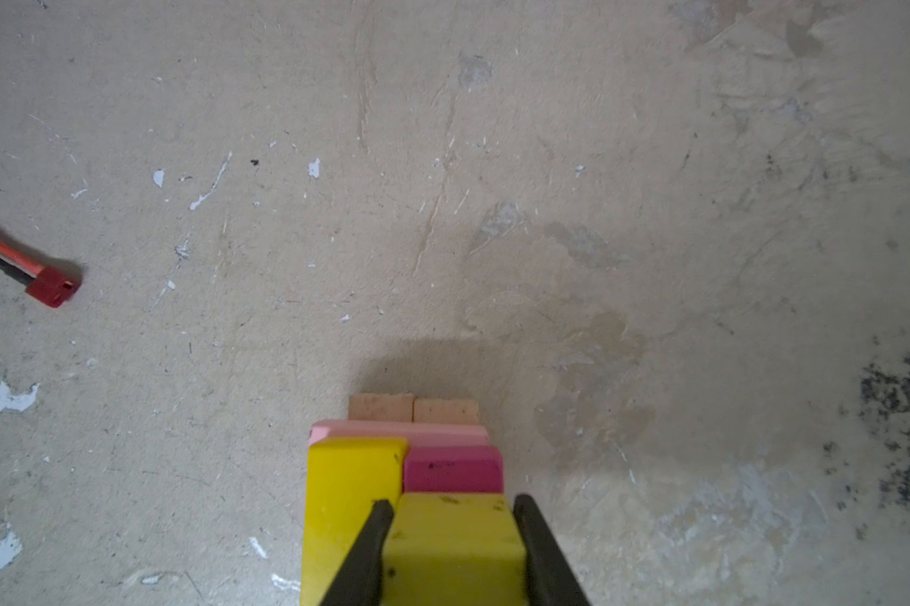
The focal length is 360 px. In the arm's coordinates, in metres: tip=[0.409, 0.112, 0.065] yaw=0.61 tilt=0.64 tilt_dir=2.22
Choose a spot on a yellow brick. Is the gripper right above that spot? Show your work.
Yellow brick: pixel (453, 558)
Spot straight below the gripper: (443, 521)
Offset right in the image ~ 0.003 m
Offset up in the image ~ 0.002 m
Image right, in the arm's axes = (cos(yaw), sin(yaw)) = (cos(0.61), sin(0.61)) = (0.820, 0.573)
Image up, in the arm's axes = (-sin(yaw), cos(yaw)) = (-0.573, 0.820)
Move = offset right * image right + offset up * image up = 0.003 * (0.820, 0.573) + 0.002 * (-0.573, 0.820) = (0.001, 0.003) m
New position = tip + move = (0.409, 0.112) + (0.001, 0.003) = (0.410, 0.115) m
Length of the move = sqrt(0.001**2 + 0.003**2) = 0.003 m
Lined up (within 0.02 m)? 0.003 < 0.02, so yes
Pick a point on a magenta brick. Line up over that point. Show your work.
Magenta brick: pixel (464, 470)
Spot straight below the gripper: (443, 521)
Offset right in the image ~ 0.006 m
Offset up in the image ~ 0.010 m
Image right, in the arm's axes = (cos(yaw), sin(yaw)) = (cos(0.61), sin(0.61)) = (0.820, 0.573)
Image up, in the arm's axes = (-sin(yaw), cos(yaw)) = (-0.573, 0.820)
Move = offset right * image right + offset up * image up = 0.006 * (0.820, 0.573) + 0.010 * (-0.573, 0.820) = (-0.001, 0.012) m
New position = tip + move = (0.409, 0.112) + (-0.001, 0.012) = (0.408, 0.124) m
Length of the move = sqrt((-0.001)**2 + 0.012**2) = 0.012 m
Lined up before the move (within 0.02 m)? 0.012 < 0.02, so yes
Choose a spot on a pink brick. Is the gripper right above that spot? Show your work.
Pink brick: pixel (424, 434)
Spot straight below the gripper: (443, 521)
Offset right in the image ~ -0.006 m
Offset up in the image ~ 0.018 m
Image right, in the arm's axes = (cos(yaw), sin(yaw)) = (cos(0.61), sin(0.61)) = (0.820, 0.573)
Image up, in the arm's axes = (-sin(yaw), cos(yaw)) = (-0.573, 0.820)
Move = offset right * image right + offset up * image up = -0.006 * (0.820, 0.573) + 0.018 * (-0.573, 0.820) = (-0.015, 0.011) m
New position = tip + move = (0.409, 0.112) + (-0.015, 0.011) = (0.394, 0.123) m
Length of the move = sqrt((-0.015)**2 + 0.011**2) = 0.019 m
Lined up (within 0.02 m)? 0.019 < 0.02, so yes
